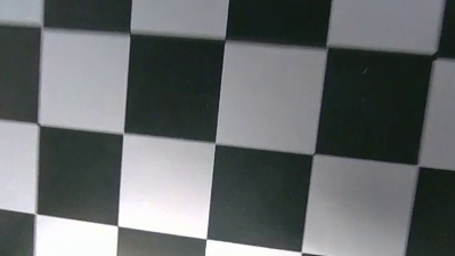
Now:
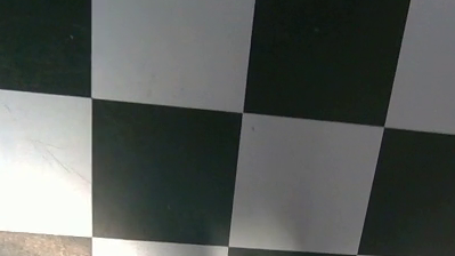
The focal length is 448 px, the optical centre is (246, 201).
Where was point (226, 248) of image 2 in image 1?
[299, 253]
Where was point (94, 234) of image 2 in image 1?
[208, 237]
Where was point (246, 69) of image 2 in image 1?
[317, 125]
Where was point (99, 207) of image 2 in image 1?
[214, 217]
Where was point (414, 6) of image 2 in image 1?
[435, 82]
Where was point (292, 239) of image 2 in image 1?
[348, 249]
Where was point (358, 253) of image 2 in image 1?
out of view
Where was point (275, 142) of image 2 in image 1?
[336, 175]
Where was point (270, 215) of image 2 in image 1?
[333, 230]
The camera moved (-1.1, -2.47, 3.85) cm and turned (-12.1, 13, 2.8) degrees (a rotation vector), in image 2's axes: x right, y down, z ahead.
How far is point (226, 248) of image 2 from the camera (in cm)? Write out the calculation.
Match in image 1: (299, 253)
Lens distortion: small
Without the rotation = (299, 253) rotated by (12.1, -13, -2.8) degrees = (197, 158)
Shift in y = 158 - 248 = -90 px
Pixels from centre = 158 - 201 = -43 px
Depth = (focal length · move down - pixels from centre · move ahead) / shift = (448 · (-2.47) - (-43) · 3.85) / (-90) = (-1106.56 - (-165.55)) / (-90) = -941.01 / (-90) = 10.5 cm
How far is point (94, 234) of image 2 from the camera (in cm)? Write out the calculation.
Match in image 1: (208, 237)
Lens distortion: small
Without the rotation = (208, 237) rotated by (12.1, -13, -2.8) degrees = (100, 146)
Shift in y = 146 - 234 = -88 px
Pixels from centre = 146 - 201 = -55 px
Depth = (focal length · move down - pixels from centre · move ahead) / shift = (448 · (-2.47) - (-55) · 3.85) / (-88) = (-1106.56 - (-211.75)) / (-88) = -894.81 / (-88) = 10.2 cm
